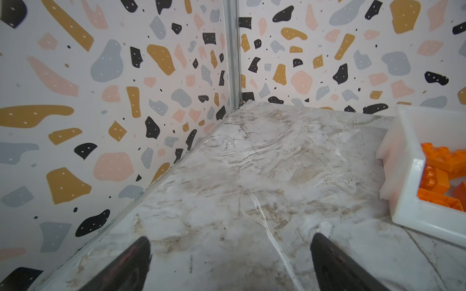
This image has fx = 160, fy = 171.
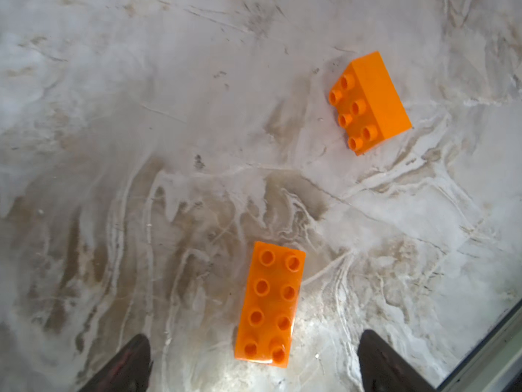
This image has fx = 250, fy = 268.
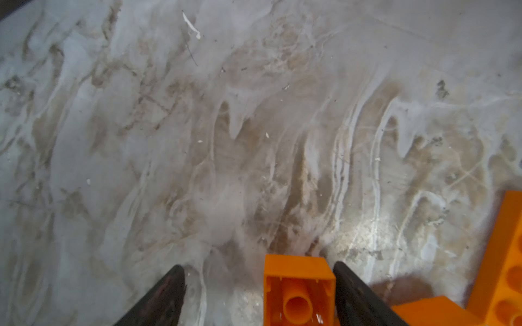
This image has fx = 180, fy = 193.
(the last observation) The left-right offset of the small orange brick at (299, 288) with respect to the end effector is 2.0cm right.
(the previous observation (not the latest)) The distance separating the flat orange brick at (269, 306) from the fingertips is 5.1cm.
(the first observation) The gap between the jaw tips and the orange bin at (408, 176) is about 20.1cm.
